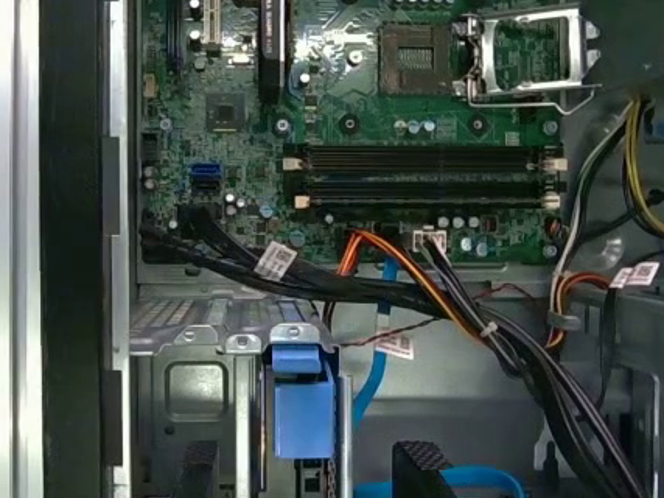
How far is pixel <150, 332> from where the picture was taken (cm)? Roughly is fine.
24
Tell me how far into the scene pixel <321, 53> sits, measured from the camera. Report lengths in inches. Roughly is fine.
14
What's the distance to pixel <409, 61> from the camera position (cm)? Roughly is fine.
36
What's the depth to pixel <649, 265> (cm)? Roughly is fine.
31
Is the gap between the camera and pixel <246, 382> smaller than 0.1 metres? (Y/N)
N
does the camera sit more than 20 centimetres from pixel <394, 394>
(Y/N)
Y
